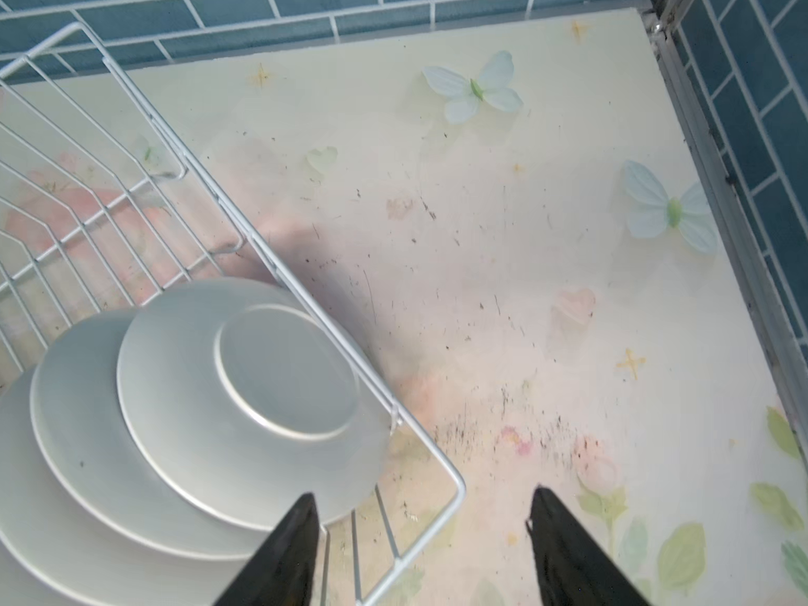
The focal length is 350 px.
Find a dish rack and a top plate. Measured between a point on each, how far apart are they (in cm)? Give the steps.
Dish rack: at (37, 247), depth ≈ 36.3 cm
Top plate: at (246, 400), depth ≈ 19.8 cm
Gap across the image ≈ 31.5 cm
Depth gap = 36.3 - 19.8 = 16.5 cm
Distance = sqrt(gap across the image^2 + depth gap^2) = sqrt(31.5^2 + 16.5^2) = 35.6 cm
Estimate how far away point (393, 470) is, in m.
0.299
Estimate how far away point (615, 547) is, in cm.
28.0
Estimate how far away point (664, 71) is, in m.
0.411
